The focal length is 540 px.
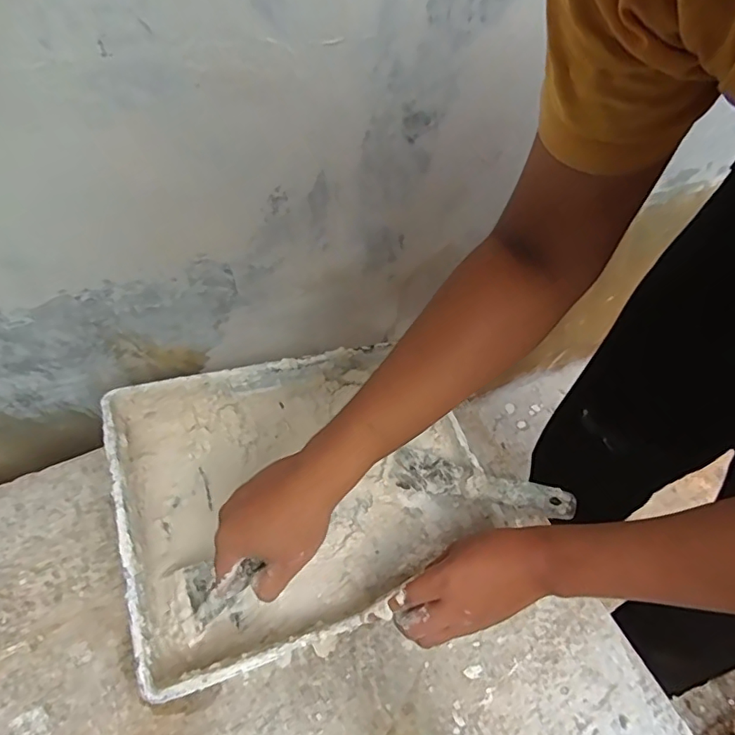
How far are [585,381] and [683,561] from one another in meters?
0.37

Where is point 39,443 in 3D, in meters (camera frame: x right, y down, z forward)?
(-0.415, 0.097, 0.680)

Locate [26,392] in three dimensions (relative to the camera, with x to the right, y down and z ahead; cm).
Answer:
(-38.8, 2.8, 61.0)

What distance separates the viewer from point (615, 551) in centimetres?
40.2

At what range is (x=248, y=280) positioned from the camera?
0.63 m

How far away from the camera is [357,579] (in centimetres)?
51.5

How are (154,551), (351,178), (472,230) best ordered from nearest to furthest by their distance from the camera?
(154,551), (351,178), (472,230)

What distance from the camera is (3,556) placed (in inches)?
20.27

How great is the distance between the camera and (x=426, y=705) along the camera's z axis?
0.49 metres

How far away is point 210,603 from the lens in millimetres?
447

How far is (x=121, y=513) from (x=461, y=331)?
0.33m

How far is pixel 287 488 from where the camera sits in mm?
393

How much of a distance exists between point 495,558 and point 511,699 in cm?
16.7

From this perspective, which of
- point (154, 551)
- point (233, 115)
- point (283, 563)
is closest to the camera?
point (283, 563)

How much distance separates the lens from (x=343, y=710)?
484 mm

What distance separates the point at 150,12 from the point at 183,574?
45.6 centimetres

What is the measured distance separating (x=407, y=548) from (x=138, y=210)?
0.42m

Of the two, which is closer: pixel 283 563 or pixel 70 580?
pixel 283 563

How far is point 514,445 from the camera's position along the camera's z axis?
1.25 meters

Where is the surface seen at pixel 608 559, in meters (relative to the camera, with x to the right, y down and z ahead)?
(0.181, 0.144, 0.403)

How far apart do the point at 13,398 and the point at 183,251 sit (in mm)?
266

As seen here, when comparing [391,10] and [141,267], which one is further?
[141,267]

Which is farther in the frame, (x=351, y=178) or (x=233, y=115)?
(x=351, y=178)
